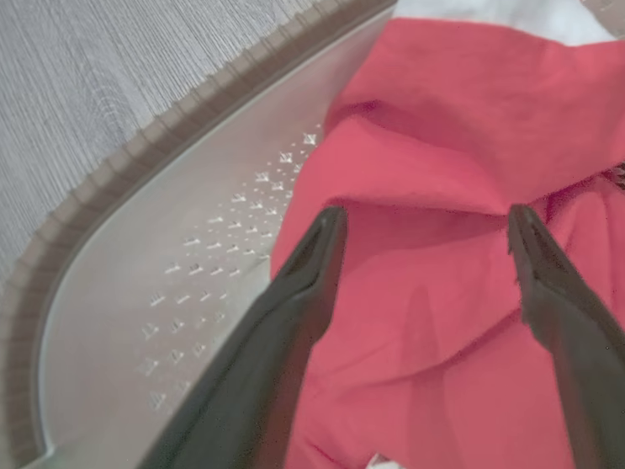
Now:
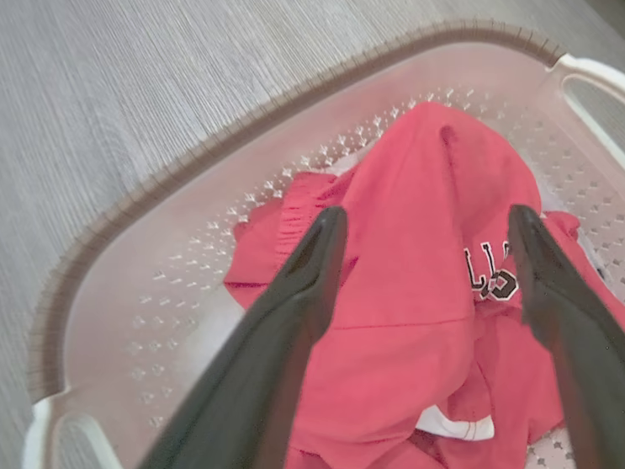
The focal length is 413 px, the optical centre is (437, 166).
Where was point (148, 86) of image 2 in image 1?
[146, 19]
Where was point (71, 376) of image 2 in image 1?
[53, 431]
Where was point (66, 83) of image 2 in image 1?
[49, 21]
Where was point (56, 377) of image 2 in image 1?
[32, 437]
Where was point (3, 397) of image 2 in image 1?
hidden
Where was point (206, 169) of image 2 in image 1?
[222, 120]
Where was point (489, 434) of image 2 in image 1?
hidden
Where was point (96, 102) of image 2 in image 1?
[86, 42]
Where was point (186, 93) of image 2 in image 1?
[192, 27]
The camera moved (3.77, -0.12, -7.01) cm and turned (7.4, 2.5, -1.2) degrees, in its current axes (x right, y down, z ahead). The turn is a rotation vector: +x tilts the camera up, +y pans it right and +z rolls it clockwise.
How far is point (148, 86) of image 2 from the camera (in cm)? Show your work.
Match in image 1: (146, 19)
Lens distortion: too large to triangulate
Depth by eye ~ 36.8 cm
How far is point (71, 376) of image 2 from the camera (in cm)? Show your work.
Match in image 1: (53, 431)
Lens distortion: too large to triangulate
Depth by eye ~ 16.9 cm
